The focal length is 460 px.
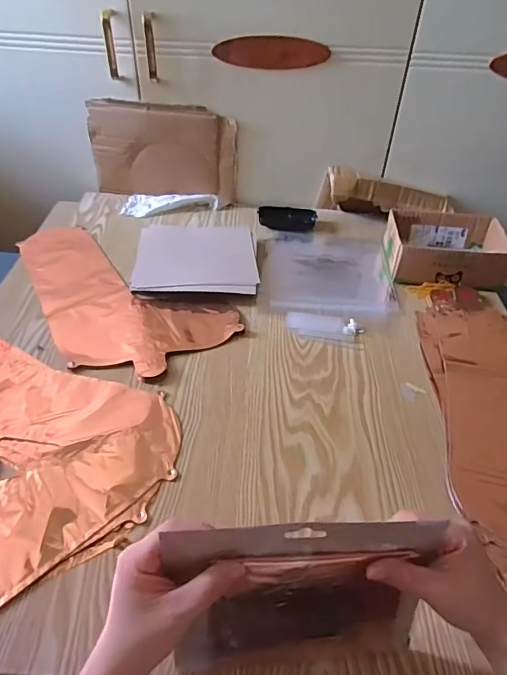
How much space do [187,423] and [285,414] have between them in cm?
12.2

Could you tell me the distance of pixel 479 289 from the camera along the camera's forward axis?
784mm

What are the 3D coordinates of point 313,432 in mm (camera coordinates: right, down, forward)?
(72, 114, 564)

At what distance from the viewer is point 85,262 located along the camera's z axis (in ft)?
2.611

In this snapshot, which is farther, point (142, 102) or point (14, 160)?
point (14, 160)

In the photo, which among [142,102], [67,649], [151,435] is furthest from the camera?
[142,102]

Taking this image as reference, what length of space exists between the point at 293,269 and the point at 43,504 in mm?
517

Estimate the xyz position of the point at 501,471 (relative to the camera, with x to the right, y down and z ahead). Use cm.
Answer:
(28.0, 15.2, 53.1)

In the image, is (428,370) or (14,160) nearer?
(428,370)

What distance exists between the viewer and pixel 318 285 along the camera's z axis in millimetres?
781

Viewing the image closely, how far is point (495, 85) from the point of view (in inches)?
32.10

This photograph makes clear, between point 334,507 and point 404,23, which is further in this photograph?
point 404,23

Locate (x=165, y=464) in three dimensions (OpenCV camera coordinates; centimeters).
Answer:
(-9.8, 14.2, 52.2)

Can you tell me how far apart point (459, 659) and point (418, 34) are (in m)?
0.865

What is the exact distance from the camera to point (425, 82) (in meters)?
0.814

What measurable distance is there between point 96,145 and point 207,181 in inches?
8.87

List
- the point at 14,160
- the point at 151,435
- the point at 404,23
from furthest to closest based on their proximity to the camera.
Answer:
the point at 14,160
the point at 404,23
the point at 151,435

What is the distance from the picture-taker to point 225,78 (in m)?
0.817

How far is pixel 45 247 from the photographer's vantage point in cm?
82.3

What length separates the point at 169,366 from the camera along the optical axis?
0.628 metres

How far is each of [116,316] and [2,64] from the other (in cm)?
75.0

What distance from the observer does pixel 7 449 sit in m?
0.529

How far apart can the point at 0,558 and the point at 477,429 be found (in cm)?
53.5
